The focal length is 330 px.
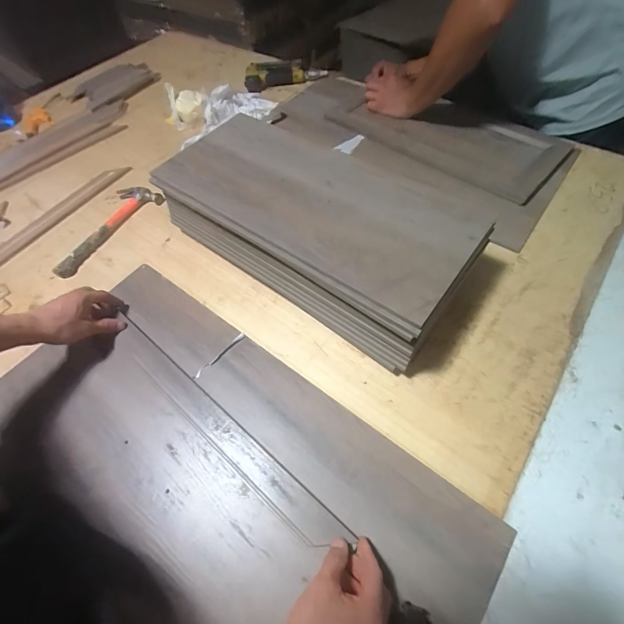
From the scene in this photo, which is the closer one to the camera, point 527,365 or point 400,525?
point 400,525

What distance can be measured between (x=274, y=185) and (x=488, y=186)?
1.558 feet

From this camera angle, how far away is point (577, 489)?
416 mm

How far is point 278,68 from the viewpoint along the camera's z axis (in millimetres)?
1009

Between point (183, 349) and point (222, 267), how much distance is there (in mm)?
184

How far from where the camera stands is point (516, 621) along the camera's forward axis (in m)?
0.36

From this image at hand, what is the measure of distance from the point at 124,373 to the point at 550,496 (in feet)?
2.02

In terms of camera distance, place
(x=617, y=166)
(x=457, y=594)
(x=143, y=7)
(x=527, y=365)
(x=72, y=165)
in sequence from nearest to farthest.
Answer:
(x=457, y=594) → (x=527, y=365) → (x=617, y=166) → (x=72, y=165) → (x=143, y=7)

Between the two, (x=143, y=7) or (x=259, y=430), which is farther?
(x=143, y=7)

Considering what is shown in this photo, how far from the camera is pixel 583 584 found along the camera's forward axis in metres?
0.36

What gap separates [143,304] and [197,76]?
0.92 meters

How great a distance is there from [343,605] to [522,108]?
1.10 meters

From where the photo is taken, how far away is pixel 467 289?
1.837ft

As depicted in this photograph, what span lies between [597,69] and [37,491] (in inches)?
51.48

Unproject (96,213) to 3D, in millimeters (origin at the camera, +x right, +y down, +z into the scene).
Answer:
(-481, -219, 741)

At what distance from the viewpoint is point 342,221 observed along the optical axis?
1.680ft

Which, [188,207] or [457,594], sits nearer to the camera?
[457,594]

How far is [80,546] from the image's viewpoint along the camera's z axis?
436 millimetres

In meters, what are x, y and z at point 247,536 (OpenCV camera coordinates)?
(-0.079, 0.274, 0.404)

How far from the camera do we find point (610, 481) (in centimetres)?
42.0

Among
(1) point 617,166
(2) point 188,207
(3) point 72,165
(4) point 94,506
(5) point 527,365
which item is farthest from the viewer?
(3) point 72,165

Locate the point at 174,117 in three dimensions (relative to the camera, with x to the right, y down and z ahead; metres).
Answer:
(-0.381, -0.538, 0.917)

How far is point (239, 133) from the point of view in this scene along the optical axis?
0.63 metres
